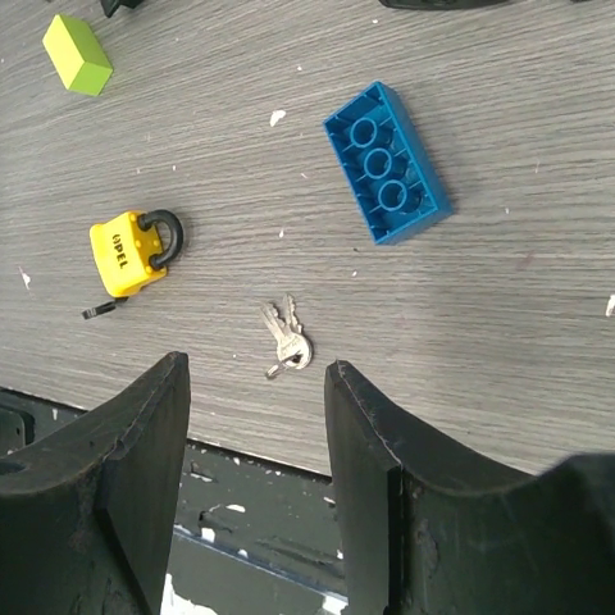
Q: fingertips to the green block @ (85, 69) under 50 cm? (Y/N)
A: Y
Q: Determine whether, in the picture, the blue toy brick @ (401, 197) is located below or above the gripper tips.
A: The blue toy brick @ (401, 197) appears above the gripper tips in the picture.
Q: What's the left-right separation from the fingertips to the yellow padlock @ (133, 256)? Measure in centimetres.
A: Maybe 8.0 cm to the left.
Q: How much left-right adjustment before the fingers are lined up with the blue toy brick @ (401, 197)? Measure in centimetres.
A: Maybe 6.3 cm to the right.
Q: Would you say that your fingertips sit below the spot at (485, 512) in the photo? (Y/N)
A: N.
